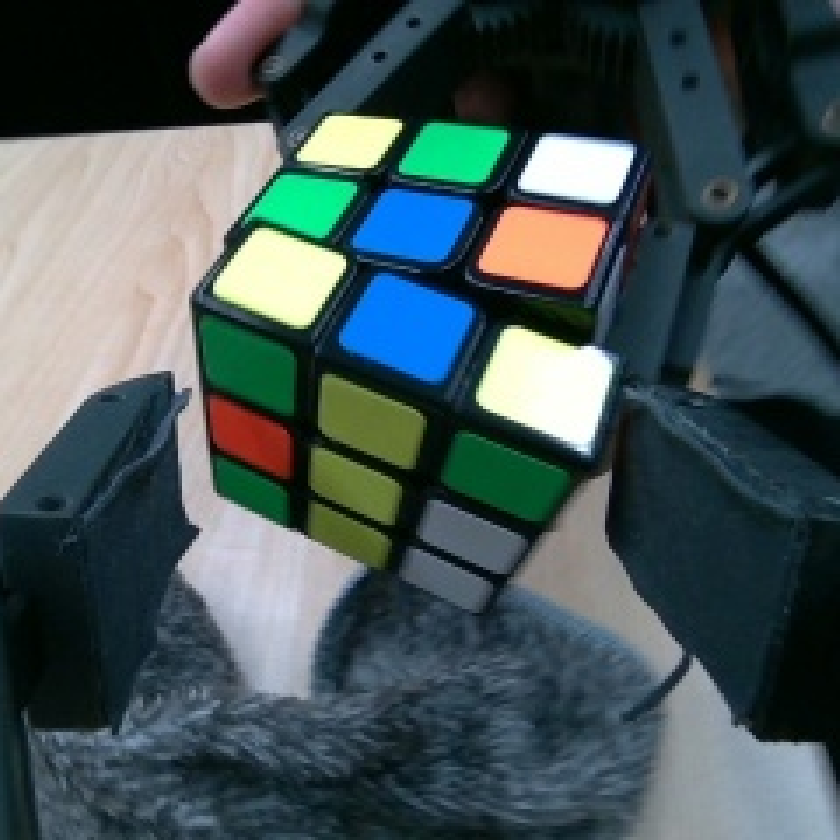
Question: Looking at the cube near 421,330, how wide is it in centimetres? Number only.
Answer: 5.9

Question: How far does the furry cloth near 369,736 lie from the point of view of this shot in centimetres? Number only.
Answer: 15.0

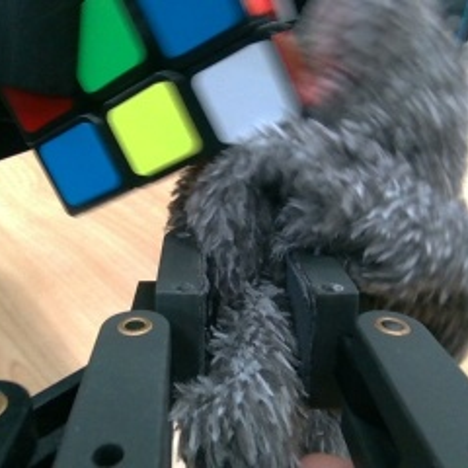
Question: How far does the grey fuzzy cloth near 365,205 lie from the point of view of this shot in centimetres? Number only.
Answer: 10.2

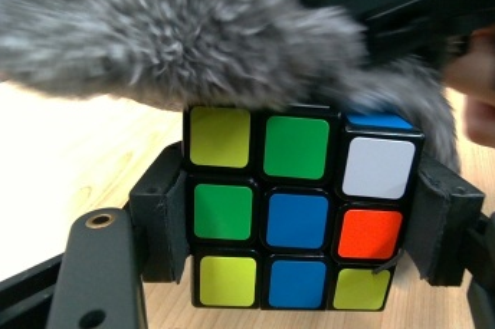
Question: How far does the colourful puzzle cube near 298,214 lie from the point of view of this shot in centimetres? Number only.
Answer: 8.3

